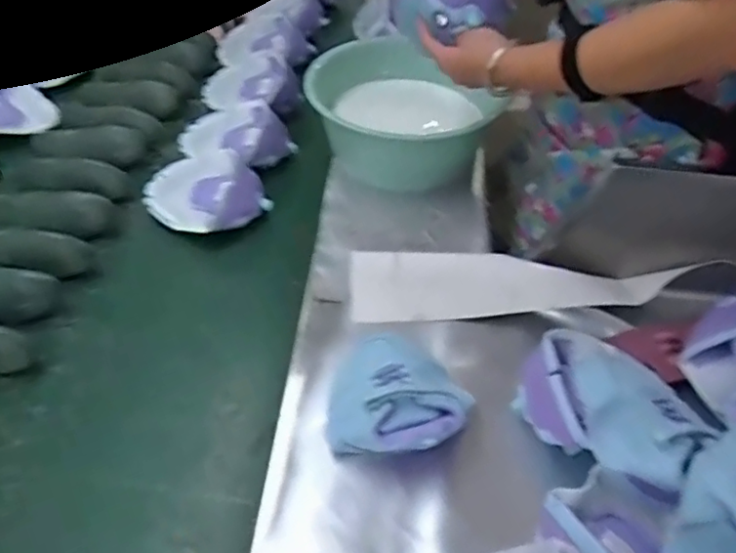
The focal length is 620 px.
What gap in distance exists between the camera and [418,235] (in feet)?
2.897

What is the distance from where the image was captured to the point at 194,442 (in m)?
0.691

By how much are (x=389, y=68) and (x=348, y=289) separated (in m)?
0.428

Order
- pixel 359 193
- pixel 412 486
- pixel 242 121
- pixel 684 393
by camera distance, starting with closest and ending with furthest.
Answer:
pixel 412 486
pixel 684 393
pixel 359 193
pixel 242 121

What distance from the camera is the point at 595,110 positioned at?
2.404 feet

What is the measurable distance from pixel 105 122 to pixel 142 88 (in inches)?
4.43

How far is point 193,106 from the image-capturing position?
1208 millimetres

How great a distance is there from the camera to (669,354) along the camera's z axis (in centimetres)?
71.1

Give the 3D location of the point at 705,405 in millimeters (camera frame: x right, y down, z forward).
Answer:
(360, 138, 664)

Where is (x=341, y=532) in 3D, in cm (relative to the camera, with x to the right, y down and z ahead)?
(-2.6, 24.6, 59.7)

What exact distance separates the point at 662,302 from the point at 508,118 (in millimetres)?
494

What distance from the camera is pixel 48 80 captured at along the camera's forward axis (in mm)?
1144

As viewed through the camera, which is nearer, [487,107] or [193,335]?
[193,335]

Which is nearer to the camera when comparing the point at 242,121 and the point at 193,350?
the point at 193,350

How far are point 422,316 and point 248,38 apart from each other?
0.846 m

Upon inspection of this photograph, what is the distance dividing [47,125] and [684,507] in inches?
43.10

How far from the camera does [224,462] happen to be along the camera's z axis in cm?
66.9

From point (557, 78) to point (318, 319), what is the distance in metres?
0.395

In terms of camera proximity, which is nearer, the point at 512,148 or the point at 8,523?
the point at 8,523

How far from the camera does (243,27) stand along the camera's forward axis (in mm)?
1332

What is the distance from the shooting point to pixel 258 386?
73.9cm

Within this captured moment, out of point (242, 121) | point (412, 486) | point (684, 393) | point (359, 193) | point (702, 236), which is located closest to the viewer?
point (412, 486)

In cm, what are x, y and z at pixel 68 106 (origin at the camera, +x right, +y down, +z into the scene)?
(-53.2, -30.3, 110.6)
